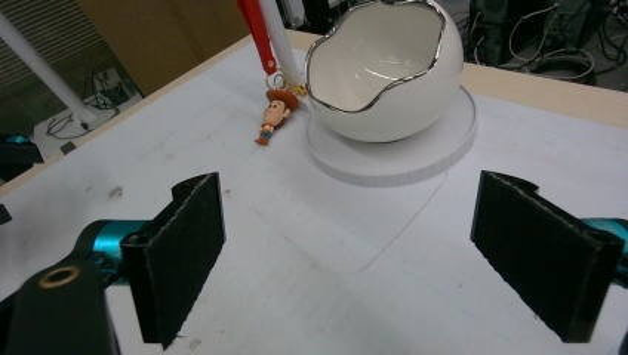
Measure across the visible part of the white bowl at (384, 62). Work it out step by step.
Physical size ≈ 13.1 cm
Edges: (307, 71), (461, 71)
Size in the image = 461 - 307 = 154 px
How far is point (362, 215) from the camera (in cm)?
26.3
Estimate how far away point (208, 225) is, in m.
0.090
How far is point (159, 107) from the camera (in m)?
0.506
